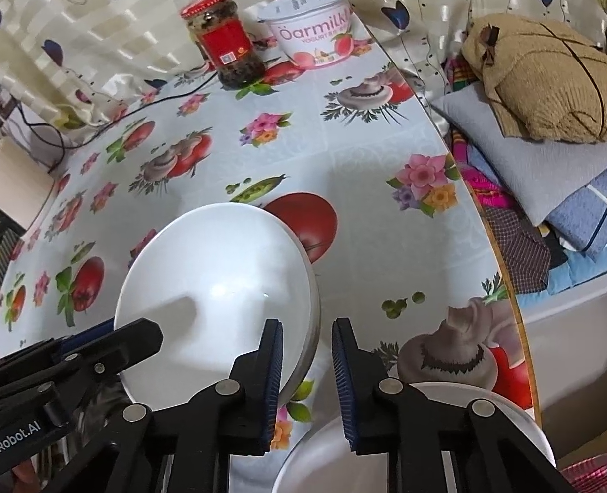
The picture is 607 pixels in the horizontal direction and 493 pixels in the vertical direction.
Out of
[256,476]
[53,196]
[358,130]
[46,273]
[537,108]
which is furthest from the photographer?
[53,196]

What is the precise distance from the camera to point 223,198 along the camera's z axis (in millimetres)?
260

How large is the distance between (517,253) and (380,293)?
14.82 inches

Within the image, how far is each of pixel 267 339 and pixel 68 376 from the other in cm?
8.5

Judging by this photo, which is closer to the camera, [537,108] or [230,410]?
[230,410]

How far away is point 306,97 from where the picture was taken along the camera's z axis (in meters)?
0.300

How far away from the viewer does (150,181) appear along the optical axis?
0.321 meters

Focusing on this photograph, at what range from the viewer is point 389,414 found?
0.232 ft

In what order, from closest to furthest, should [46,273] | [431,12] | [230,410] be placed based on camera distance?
[230,410] < [46,273] < [431,12]

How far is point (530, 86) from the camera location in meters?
0.280

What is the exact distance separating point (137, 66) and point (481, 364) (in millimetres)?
613

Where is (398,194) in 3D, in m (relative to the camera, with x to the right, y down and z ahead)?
(0.067, -0.036, 0.205)

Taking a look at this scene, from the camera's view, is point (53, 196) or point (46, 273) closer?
point (46, 273)

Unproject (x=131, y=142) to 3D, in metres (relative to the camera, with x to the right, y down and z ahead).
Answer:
(-0.271, -0.164, 0.406)

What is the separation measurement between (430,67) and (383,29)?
0.403 feet

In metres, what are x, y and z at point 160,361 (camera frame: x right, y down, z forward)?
(-0.078, 0.063, 0.146)

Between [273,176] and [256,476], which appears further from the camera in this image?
[273,176]

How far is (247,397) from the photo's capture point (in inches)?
3.00

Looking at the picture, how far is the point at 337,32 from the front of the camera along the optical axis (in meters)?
0.287

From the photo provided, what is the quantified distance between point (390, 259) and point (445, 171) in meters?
0.077

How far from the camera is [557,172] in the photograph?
320 millimetres

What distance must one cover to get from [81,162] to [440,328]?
2.092ft

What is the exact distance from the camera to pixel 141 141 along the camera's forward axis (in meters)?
0.391
